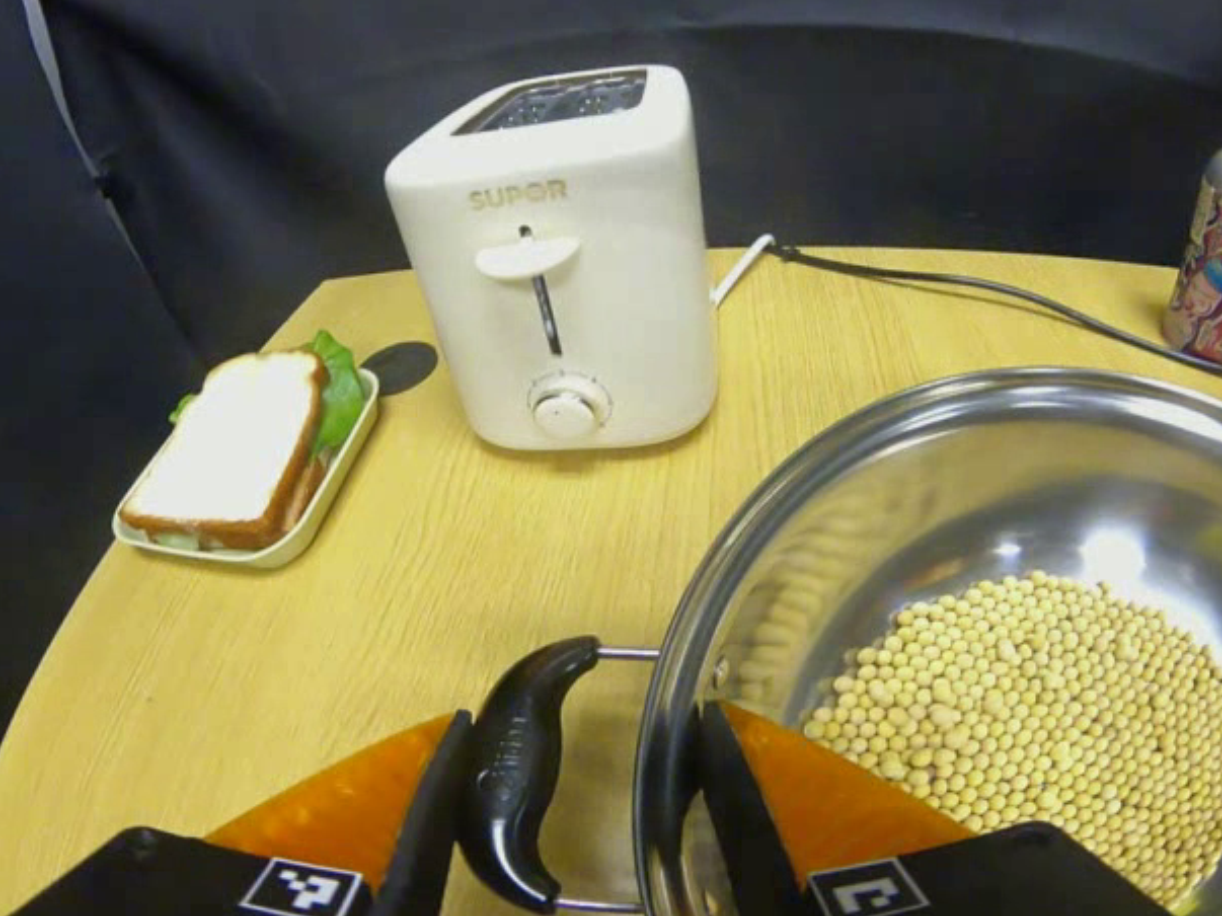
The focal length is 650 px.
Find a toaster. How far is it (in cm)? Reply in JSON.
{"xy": [544, 187], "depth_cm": 21.0}
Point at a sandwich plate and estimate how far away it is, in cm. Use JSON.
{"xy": [282, 552], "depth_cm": 26.6}
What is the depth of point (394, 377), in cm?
38.3
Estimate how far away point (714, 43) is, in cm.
42.0
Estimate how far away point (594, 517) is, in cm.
27.9
